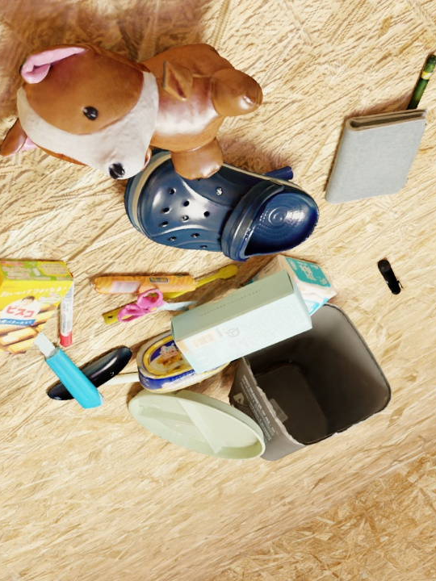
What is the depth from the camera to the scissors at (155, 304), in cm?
95.5
